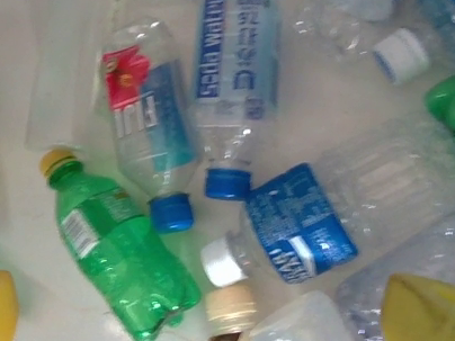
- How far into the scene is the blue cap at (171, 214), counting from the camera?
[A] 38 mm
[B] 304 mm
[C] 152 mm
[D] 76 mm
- B
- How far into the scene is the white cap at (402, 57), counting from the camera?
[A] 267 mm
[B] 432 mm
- A
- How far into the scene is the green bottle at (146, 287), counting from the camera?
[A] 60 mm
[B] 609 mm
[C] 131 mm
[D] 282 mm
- D
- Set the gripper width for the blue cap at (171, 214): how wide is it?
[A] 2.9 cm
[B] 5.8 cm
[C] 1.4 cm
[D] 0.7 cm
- A
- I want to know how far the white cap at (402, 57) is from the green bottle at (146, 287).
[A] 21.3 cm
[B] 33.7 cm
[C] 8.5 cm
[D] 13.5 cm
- A
